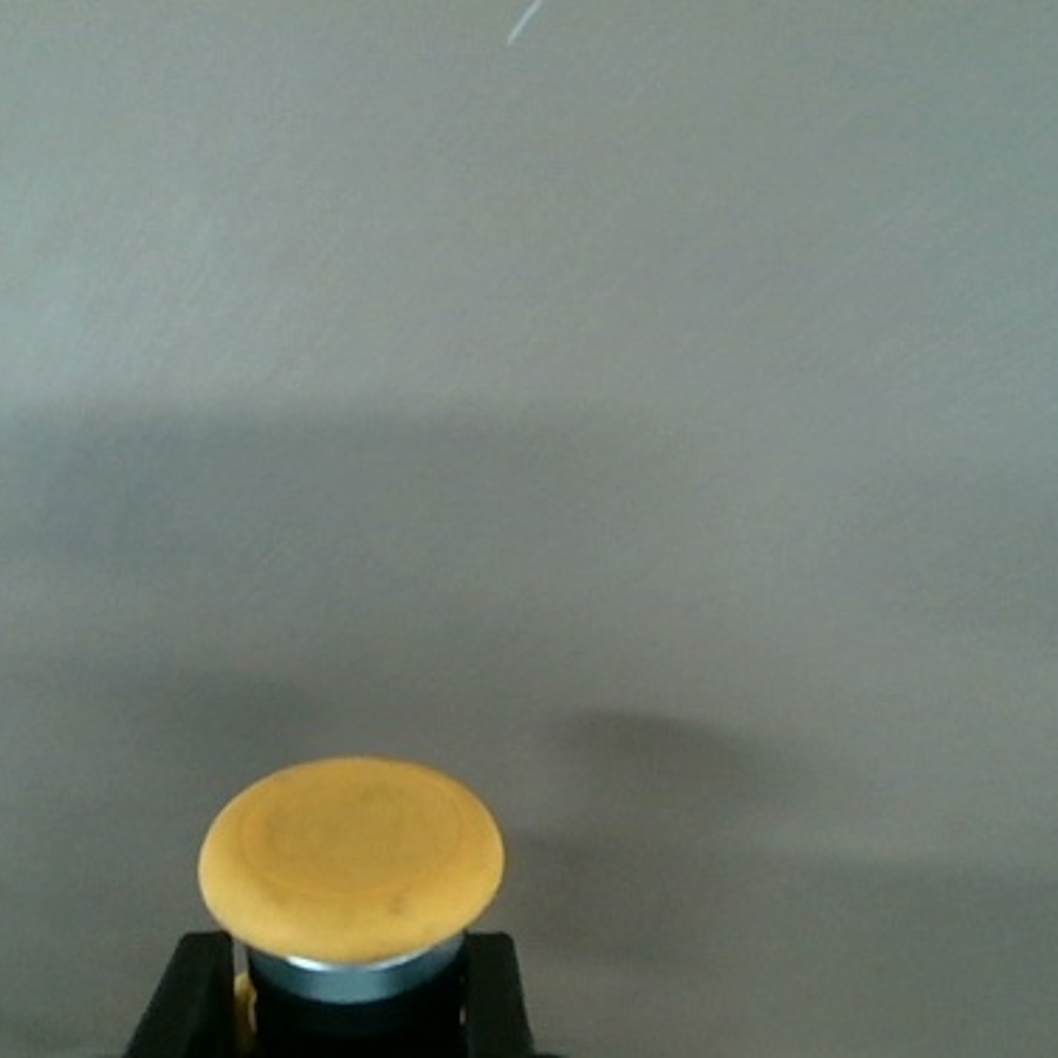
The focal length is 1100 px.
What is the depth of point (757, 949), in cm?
20.7
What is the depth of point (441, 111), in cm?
19.7
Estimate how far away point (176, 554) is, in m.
0.221
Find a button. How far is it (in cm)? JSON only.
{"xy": [354, 873], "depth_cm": 13.8}
